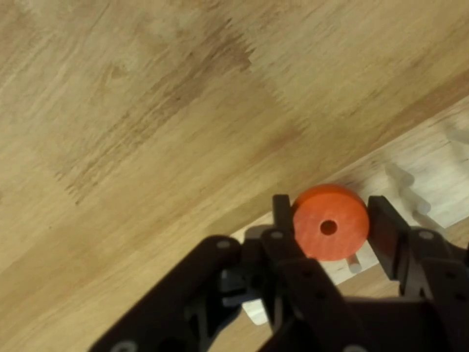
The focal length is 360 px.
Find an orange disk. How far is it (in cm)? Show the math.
Location: (330, 216)
Edge pixels: (326, 184), (336, 259)
Size in the image = √((336 − 326)² + (259 − 184)²) = 76 px
Real size ≈ 3.4 cm
Distance = focal length × real size / size in the image = 360 × 3.4 / 76 = 16.1 cm
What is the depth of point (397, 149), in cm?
18.2
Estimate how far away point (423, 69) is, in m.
0.18
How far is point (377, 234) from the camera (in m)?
0.15
